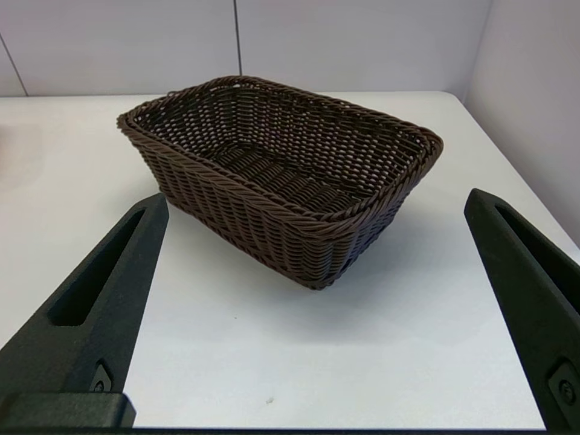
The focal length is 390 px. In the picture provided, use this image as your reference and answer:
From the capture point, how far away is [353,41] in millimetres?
676

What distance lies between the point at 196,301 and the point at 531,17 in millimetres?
567

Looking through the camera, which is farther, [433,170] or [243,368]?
[433,170]

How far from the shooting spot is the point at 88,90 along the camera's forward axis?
2.388 ft

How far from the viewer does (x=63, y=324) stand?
0.257 ft

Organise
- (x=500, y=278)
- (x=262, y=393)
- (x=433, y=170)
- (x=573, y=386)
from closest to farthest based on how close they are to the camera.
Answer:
1. (x=573, y=386)
2. (x=500, y=278)
3. (x=262, y=393)
4. (x=433, y=170)

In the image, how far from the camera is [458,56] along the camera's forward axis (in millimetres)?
693

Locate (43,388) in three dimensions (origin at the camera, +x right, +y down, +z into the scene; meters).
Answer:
(-0.040, 0.028, 0.062)

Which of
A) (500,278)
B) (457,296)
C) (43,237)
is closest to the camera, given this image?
(500,278)

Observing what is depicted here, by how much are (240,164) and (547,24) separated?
426 mm

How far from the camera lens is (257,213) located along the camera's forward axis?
0.32 m

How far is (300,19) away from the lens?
2.139ft

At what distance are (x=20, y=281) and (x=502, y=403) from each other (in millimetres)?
409

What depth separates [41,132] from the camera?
0.61 metres

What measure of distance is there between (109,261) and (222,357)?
0.717 feet

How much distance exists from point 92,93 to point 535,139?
2.443 feet

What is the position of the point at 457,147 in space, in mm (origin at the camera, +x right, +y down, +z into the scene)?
(232, -97, 549)

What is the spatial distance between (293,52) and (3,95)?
56.3 centimetres

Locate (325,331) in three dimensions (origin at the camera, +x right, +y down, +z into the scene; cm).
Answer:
(2.8, 9.0, 30.8)

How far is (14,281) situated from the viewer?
354 mm

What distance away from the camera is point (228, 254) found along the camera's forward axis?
38.0 centimetres

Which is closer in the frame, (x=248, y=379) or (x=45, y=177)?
(x=248, y=379)

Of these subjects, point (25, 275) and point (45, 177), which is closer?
point (25, 275)
